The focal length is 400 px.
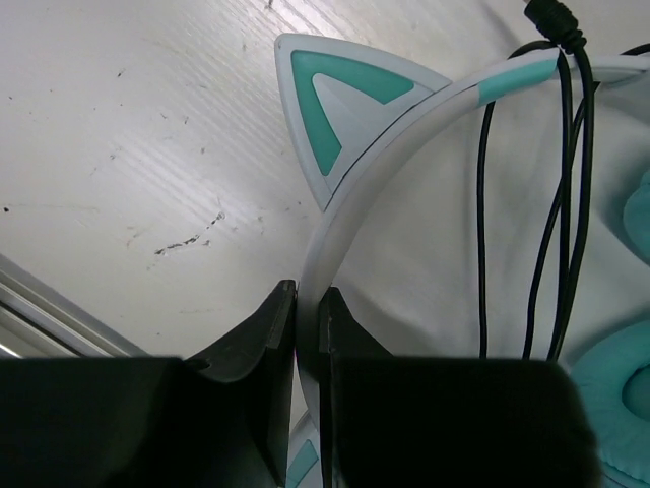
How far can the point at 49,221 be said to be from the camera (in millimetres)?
189

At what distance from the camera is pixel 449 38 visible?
154 mm

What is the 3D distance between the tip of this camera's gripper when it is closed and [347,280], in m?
0.043

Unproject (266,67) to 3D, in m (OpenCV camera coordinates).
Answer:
(-0.024, -0.073, 0.161)

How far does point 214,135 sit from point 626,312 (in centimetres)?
20.6

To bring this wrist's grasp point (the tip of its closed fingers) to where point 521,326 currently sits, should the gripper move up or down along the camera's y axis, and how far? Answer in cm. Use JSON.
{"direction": "down", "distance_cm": 2.2}

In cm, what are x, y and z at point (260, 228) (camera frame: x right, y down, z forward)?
(-3.0, -0.9, 18.4)

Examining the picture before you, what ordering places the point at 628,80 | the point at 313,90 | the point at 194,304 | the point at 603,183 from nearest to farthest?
the point at 313,90
the point at 628,80
the point at 603,183
the point at 194,304

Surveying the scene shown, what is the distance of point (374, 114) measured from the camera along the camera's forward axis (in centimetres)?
11.7

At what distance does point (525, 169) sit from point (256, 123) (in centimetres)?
11.6

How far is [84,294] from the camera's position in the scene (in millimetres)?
201

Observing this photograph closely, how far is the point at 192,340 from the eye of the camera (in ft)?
0.676

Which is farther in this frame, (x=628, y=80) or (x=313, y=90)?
(x=628, y=80)

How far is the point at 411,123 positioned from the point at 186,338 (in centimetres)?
15.7

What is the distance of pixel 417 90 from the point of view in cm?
11.6

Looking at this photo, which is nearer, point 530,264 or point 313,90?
point 313,90

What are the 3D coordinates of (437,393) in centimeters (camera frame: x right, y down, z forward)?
(0.9, 1.2, 3.3)

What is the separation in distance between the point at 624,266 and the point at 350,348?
0.160 m

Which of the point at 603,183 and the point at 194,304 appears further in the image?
the point at 194,304

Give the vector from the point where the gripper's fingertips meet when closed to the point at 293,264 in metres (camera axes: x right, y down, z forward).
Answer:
(-0.009, -0.009, 0.039)

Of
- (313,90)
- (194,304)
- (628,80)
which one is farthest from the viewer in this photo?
(194,304)

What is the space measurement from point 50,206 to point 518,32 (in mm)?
217

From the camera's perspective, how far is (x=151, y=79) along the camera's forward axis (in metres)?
0.165

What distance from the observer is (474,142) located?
16.6 cm

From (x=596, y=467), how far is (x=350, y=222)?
9.7cm

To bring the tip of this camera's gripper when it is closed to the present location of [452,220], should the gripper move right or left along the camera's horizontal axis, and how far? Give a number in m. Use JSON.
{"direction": "right", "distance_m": 0.063}

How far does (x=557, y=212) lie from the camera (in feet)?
0.559
